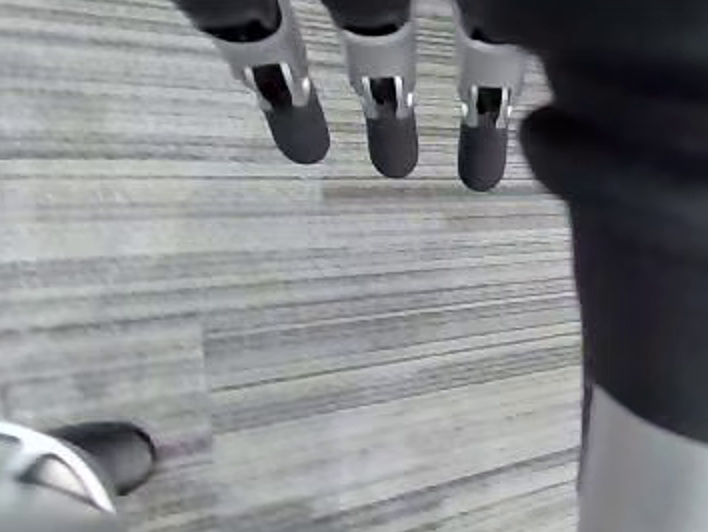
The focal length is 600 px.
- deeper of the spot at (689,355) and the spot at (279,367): spot at (279,367)
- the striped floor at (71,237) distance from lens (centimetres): 55.0
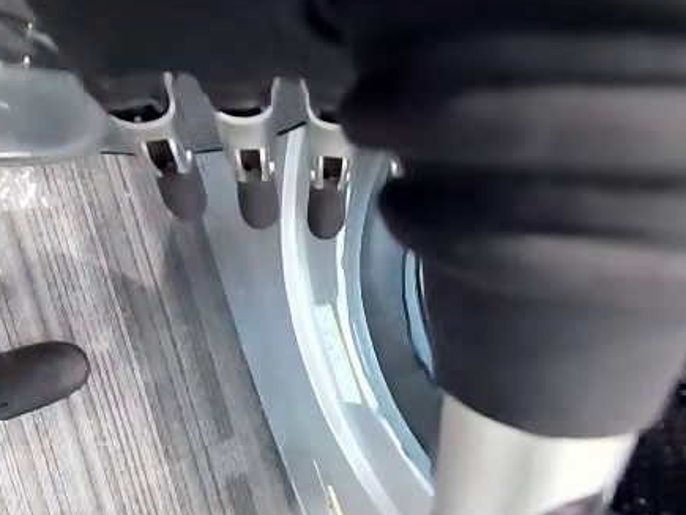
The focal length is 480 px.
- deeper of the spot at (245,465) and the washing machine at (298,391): spot at (245,465)
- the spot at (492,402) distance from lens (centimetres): 6.9
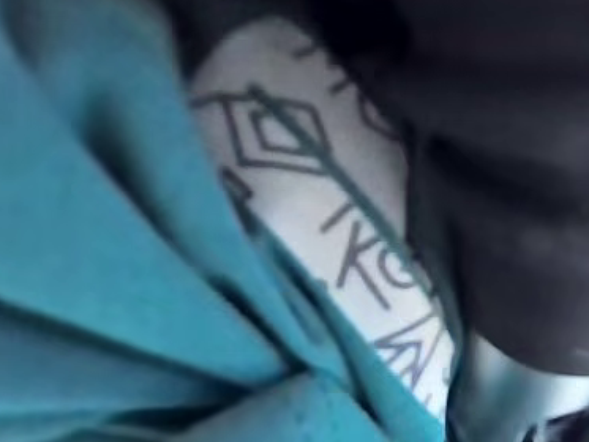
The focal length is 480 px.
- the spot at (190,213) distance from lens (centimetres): 6.6
